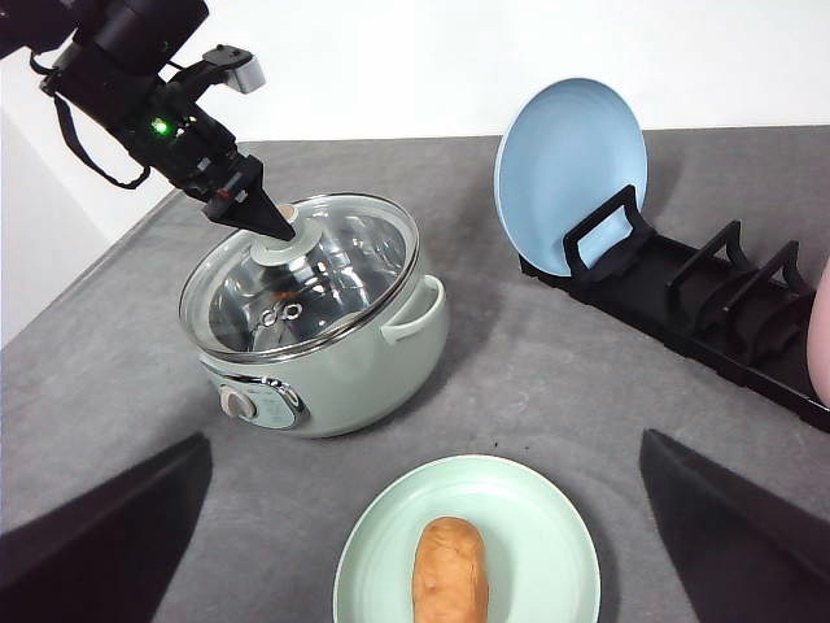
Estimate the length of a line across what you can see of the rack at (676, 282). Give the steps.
Physical size: about 13.1 cm
Opposite edges: (672, 349), (738, 223)
Apparent size = sqrt((738 - 672)^2 + (349 - 223)^2) = 142 px
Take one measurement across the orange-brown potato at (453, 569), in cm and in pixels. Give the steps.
Physical size: about 5.1 cm
Opposite edges: (414, 569), (485, 569)
Apparent size = 485 - 414 = 71 px
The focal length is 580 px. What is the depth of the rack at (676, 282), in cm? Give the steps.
Depth = focal length * physical size / apparent size = 580 * 13.1 / 142 = 53.5 cm
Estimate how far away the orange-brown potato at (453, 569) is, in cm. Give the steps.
Depth = focal length * physical size / apparent size = 580 * 5.1 / 71 = 41.7 cm
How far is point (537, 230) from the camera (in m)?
0.621
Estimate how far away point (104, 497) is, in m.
0.092
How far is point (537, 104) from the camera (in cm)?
57.9
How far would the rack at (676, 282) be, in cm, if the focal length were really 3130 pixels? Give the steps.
Depth = focal length * physical size / apparent size = 3130 * 13.1 / 142 = 288.8 cm
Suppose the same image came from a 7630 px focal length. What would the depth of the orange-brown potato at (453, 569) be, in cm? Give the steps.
Depth = focal length * physical size / apparent size = 7630 * 5.1 / 71 = 548.1 cm
